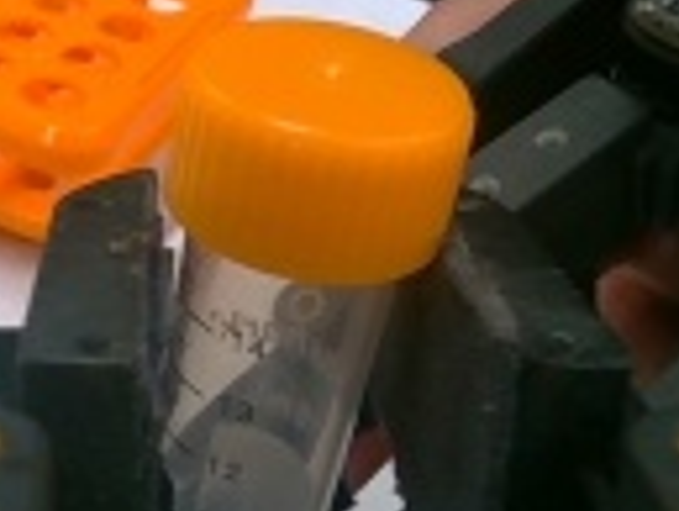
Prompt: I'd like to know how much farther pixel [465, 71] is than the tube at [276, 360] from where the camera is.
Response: 61 mm.

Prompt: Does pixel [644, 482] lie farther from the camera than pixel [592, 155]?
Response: No.

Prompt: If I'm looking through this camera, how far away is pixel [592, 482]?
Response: 81 mm.

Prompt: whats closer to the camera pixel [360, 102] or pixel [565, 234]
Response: Pixel [360, 102].

